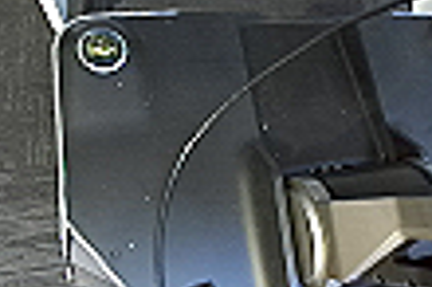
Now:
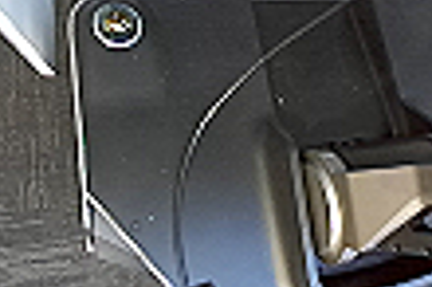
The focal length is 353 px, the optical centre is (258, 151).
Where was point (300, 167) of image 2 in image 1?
[284, 194]
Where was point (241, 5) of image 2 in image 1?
[228, 30]
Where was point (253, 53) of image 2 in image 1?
[239, 78]
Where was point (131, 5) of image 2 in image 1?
[115, 29]
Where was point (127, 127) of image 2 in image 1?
[110, 153]
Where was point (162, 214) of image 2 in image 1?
[143, 242]
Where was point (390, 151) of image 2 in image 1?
[375, 178]
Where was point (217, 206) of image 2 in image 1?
[201, 233]
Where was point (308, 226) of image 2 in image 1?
[292, 253]
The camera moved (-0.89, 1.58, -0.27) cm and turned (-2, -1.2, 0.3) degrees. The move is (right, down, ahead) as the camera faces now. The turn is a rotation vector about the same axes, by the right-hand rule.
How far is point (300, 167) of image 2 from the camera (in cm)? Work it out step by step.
In image 1: (284, 194)
Lens distortion: small
Without the rotation = (284, 194) rotated by (2, 1.2, -0.3) degrees = (292, 181)
Shift in y = 181 - 167 = 14 px
Pixels from centre = 181 - 151 = 30 px
Depth = (focal length · move down - pixels from centre · move ahead) / shift = (353 · 1.58 - 30 · (-0.27)) / 14 = (557.74 - (-8.1)) / 14 = 565.84 / 14 = 40.4 cm
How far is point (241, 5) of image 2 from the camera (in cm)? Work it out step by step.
In image 1: (228, 30)
Lens distortion: small
Without the rotation = (228, 30) rotated by (2, 1.2, -0.3) degrees = (234, 16)
Shift in y = 16 - 5 = 11 px
Pixels from centre = 16 - 151 = -135 px
Depth = (focal length · move down - pixels from centre · move ahead) / shift = (353 · 1.58 - (-135) · (-0.27)) / 11 = (557.74 - 36.45) / 11 = 521.29 / 11 = 47.4 cm
